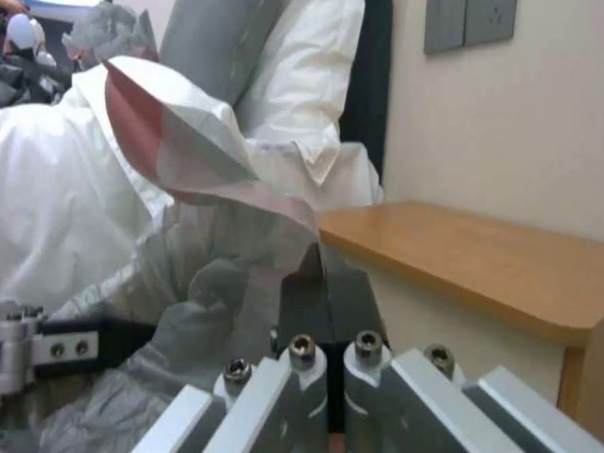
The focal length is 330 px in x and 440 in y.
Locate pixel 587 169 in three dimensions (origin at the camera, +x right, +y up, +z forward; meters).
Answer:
(0.428, 0.064, 0.502)

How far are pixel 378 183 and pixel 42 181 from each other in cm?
64.7

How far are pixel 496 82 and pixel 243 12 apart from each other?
48.5cm

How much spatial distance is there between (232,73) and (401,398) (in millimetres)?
677

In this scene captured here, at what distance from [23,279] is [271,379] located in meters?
0.42

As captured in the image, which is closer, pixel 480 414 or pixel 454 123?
pixel 480 414

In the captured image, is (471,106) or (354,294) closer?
(354,294)

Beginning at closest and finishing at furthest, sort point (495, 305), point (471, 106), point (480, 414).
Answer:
point (480, 414) < point (495, 305) < point (471, 106)

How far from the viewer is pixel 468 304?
32.0 cm

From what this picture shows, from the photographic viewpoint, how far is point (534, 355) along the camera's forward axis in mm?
285

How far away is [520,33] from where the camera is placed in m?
0.56

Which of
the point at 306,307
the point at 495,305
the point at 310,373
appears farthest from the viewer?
the point at 495,305

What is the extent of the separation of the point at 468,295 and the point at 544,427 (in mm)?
278

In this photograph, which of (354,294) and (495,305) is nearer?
(354,294)

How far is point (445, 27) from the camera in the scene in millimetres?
661

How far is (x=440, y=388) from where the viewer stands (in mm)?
73

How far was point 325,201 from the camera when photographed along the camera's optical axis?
2.237ft

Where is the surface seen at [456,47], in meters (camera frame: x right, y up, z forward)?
(0.299, 0.259, 0.647)

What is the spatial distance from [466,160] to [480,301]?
0.40 m

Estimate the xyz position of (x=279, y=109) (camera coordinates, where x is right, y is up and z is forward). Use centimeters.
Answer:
(-4.8, 18.3, 69.4)

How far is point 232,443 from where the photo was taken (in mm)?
66

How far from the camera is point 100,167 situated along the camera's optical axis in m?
0.42

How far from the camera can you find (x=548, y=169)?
542 millimetres
